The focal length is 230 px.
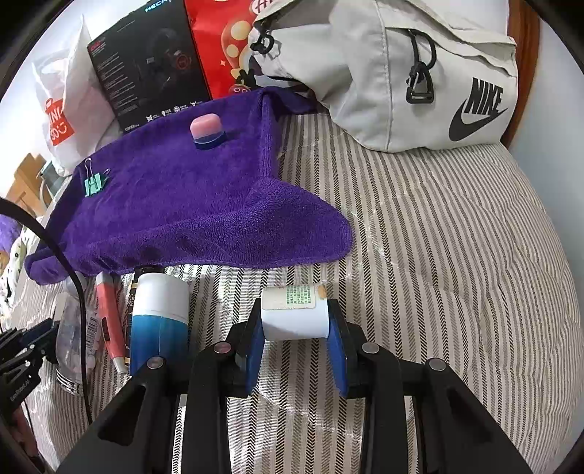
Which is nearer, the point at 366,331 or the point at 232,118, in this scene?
the point at 366,331

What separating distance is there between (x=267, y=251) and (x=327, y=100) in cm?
17.2

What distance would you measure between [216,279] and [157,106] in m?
0.35

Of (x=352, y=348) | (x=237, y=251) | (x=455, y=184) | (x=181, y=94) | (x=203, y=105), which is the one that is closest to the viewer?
(x=352, y=348)

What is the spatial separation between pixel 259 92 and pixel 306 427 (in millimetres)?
299

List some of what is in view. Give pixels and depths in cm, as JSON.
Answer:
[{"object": "grey Nike backpack", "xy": [419, 73], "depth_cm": 11.6}, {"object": "small white jar", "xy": [292, 313], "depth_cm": 9.9}]

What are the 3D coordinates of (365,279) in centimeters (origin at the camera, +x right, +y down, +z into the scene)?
(4.2, 1.9, 13.3)

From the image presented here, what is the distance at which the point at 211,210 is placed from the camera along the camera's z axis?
0.554 ft

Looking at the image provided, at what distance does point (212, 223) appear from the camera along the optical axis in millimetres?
117

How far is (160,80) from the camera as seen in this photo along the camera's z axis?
0.23m

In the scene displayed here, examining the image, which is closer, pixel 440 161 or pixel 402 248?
pixel 402 248

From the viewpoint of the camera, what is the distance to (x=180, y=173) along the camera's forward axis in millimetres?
201

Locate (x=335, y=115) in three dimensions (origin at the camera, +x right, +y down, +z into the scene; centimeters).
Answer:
(4.0, -13.6, 19.9)

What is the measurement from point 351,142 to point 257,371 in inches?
8.52

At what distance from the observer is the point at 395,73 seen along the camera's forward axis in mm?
122

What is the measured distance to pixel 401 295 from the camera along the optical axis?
0.12m

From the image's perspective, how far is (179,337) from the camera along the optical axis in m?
0.10

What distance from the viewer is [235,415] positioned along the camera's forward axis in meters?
0.10
